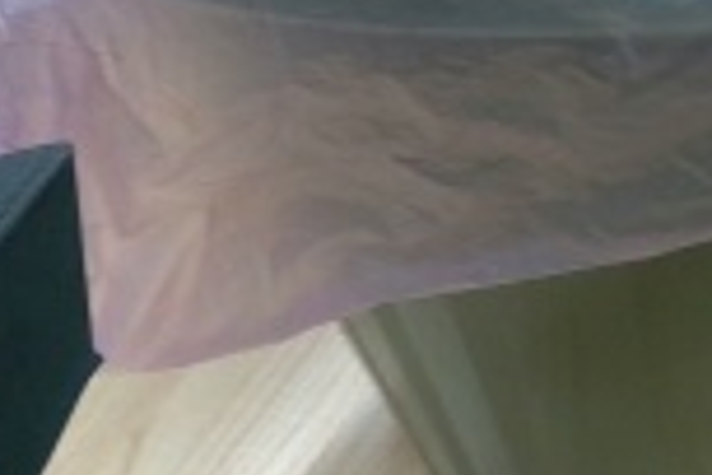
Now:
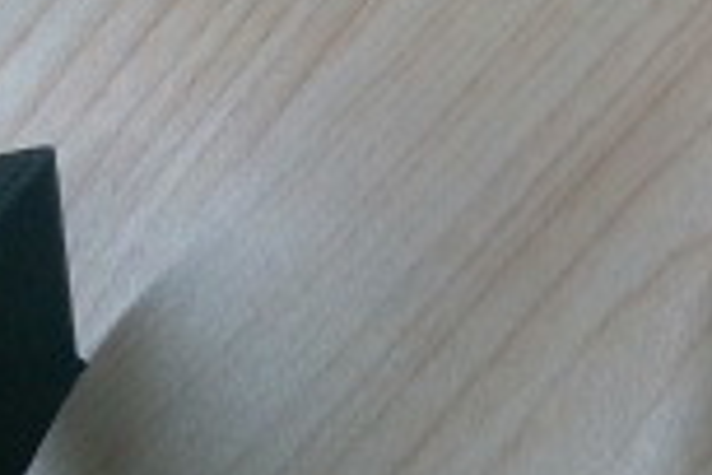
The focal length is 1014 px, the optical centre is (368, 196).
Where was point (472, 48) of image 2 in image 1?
out of view
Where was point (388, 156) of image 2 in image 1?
out of view
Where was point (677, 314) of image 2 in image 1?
out of view
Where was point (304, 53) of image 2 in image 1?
out of view
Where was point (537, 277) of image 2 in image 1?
out of view
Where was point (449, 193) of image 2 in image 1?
out of view
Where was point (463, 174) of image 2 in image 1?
out of view
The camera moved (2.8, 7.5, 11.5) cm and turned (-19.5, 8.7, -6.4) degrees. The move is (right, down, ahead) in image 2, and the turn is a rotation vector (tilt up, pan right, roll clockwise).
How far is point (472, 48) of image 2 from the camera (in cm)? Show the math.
Same point in image 1: out of view, so can't triangulate
Depth by eye ~ 12.0 cm
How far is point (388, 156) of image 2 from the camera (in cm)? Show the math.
Same point in image 1: out of view, so can't triangulate
Depth by eye ~ 11.5 cm
